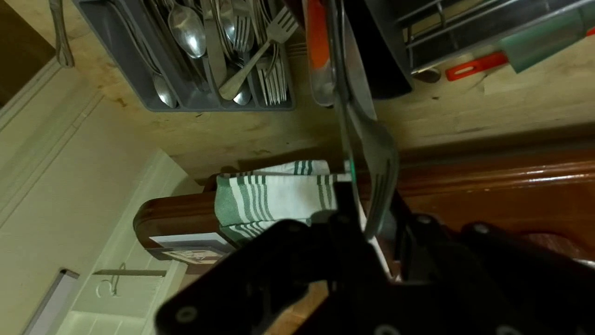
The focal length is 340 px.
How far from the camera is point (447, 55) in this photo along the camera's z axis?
315mm

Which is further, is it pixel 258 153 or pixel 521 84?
pixel 258 153

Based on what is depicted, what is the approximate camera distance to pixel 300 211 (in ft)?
1.644

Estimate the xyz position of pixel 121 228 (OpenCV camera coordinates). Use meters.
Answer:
(-0.492, 0.164, 0.940)

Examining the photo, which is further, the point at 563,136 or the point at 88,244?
the point at 88,244

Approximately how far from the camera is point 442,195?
0.424 m

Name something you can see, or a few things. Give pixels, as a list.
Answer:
- fork (377, 140)

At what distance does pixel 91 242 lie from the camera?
67.87 inches

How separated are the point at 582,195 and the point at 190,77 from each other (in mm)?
534

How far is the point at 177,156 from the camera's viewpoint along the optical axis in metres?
0.735

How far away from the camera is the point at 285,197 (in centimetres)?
50.2

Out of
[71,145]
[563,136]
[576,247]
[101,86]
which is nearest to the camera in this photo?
[576,247]

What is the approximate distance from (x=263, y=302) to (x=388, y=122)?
48.9 centimetres

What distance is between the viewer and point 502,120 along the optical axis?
504mm

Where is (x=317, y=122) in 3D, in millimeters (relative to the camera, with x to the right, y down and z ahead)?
(29, -79, 580)

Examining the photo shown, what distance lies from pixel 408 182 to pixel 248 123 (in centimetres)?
30.7

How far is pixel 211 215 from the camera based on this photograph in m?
0.582

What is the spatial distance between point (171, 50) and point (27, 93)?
5.012ft
